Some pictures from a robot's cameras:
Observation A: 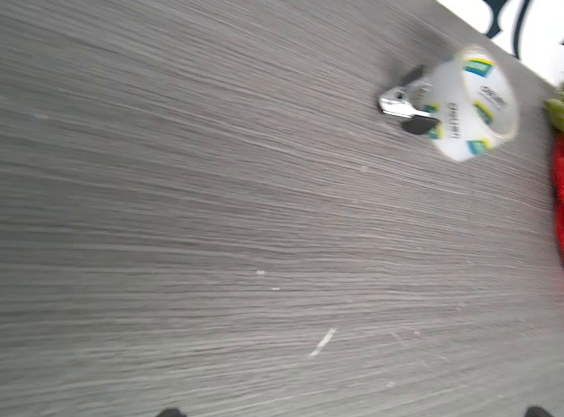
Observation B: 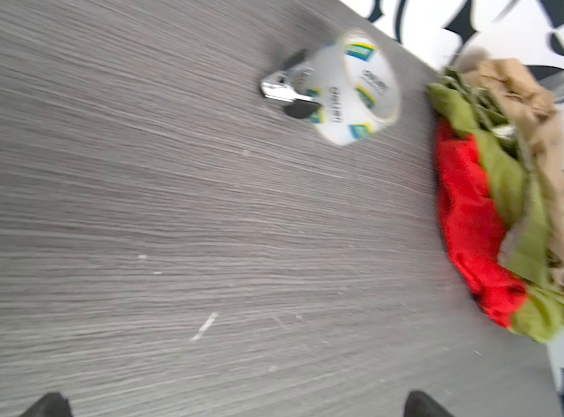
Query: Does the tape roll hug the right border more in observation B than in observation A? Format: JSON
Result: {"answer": "no"}
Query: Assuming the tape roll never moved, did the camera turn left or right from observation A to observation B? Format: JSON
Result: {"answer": "right"}
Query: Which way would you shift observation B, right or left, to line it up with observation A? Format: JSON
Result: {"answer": "right"}
